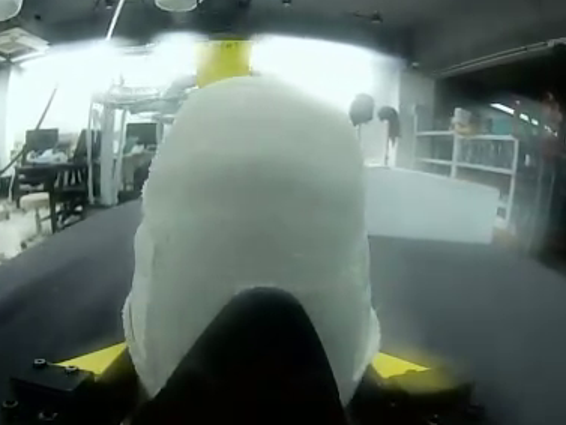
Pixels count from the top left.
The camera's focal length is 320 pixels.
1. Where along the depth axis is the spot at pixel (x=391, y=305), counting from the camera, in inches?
around 9 inches
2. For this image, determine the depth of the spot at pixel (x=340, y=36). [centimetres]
around 428 centimetres
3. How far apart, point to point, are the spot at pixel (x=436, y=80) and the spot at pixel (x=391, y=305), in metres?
around 5.64 metres
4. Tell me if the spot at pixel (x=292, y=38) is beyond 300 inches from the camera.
no
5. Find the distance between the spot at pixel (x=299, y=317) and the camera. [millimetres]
around 65 millimetres
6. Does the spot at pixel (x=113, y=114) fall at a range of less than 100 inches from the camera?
yes
